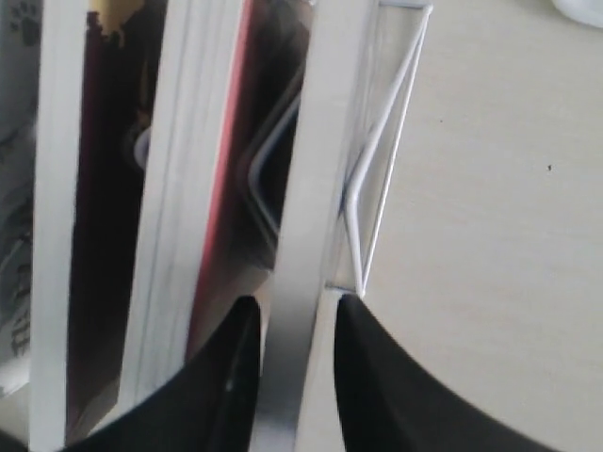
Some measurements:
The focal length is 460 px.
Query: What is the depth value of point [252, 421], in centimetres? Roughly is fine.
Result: Roughly 10 centimetres.
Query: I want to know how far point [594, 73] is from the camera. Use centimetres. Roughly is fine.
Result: Estimated at 26 centimetres.
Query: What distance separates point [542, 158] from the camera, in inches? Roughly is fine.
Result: Maybe 11 inches.
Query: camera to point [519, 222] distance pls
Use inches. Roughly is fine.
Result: It's about 11 inches away.
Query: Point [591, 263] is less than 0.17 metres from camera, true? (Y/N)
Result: N
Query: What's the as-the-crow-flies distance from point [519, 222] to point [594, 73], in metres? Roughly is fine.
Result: It's about 0.09 metres.
